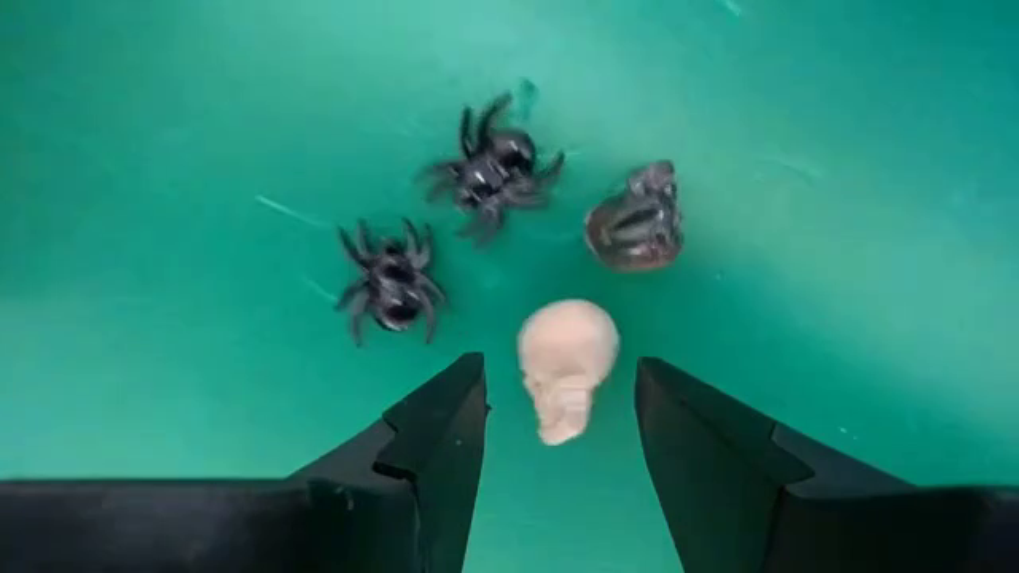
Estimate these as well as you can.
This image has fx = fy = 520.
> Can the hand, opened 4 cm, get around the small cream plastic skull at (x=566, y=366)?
yes
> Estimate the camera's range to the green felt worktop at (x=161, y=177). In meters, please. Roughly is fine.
Maybe 0.12 m.
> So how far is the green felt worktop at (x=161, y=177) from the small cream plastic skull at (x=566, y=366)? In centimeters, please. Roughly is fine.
approx 11 cm
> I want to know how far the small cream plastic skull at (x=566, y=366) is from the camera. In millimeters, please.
I'd say 105 mm.
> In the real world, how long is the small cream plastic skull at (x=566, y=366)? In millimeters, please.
Around 30 mm, longest side.
